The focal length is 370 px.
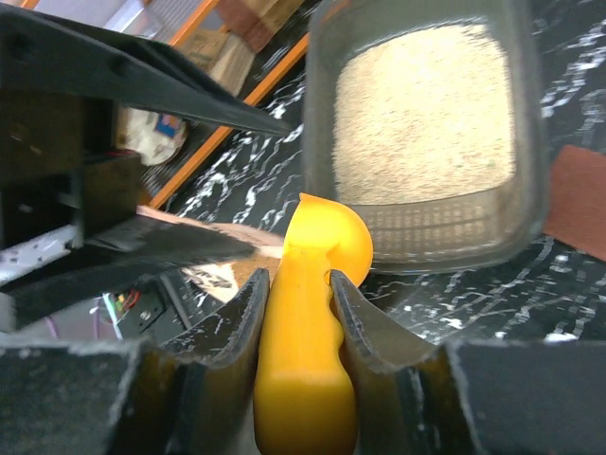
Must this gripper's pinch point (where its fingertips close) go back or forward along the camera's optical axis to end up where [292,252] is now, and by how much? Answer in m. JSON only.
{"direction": "forward", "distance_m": 0.021}

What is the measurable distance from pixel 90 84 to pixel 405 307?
0.405 meters

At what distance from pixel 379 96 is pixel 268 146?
190 mm

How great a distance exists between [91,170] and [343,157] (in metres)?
0.377

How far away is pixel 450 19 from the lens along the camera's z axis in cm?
48.5

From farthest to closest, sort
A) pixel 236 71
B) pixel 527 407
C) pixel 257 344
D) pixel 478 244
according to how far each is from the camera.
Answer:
pixel 236 71 > pixel 478 244 > pixel 257 344 > pixel 527 407

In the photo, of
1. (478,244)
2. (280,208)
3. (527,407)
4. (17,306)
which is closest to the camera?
(527,407)

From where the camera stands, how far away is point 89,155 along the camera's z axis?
0.189 m

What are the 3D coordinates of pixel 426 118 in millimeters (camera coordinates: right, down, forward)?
(151, -143, 466)

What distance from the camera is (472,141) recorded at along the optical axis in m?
0.437

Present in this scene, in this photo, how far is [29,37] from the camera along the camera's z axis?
11.4 cm

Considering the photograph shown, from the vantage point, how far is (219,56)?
0.584m

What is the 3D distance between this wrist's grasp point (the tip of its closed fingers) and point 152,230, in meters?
0.108

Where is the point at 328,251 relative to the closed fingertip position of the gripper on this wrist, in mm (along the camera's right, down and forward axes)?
(12, -10, 27)

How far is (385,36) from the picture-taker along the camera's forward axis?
52.1cm

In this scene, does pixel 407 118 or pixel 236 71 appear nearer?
pixel 407 118

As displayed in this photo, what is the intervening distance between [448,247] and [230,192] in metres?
0.368

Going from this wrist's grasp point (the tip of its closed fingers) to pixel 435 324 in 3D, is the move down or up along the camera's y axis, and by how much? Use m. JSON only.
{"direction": "down", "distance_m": 0.090}

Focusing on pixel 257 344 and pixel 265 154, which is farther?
pixel 265 154

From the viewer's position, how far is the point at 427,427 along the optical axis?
0.043 m

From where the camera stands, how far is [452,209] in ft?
1.236

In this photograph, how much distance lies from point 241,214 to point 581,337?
18.16 inches

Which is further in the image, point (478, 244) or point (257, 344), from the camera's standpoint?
point (478, 244)

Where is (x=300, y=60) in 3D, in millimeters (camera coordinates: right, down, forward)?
(-10, -278, 600)

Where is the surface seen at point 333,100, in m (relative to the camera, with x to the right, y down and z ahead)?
(0.039, -0.188, 0.531)

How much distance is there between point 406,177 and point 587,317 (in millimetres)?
239

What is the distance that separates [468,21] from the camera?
0.476m
